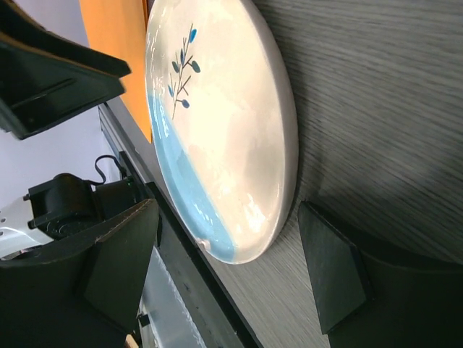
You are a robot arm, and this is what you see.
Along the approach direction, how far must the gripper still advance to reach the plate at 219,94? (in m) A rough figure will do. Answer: 0.08m
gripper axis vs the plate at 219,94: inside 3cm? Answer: yes
